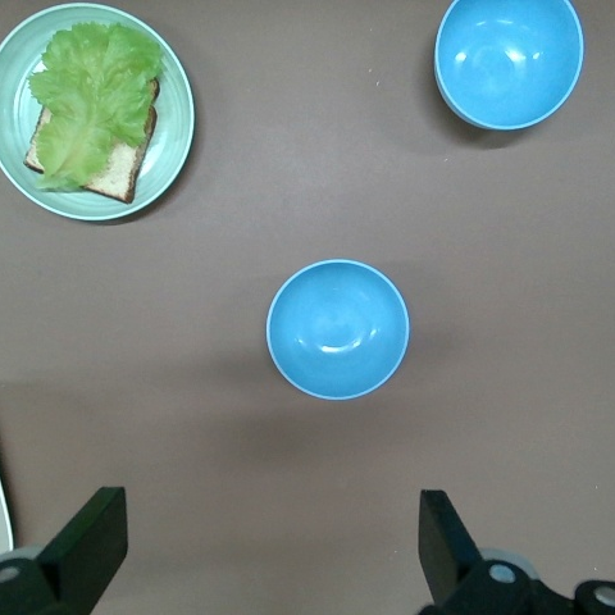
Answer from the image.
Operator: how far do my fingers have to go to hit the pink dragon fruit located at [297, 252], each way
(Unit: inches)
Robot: pink dragon fruit not found
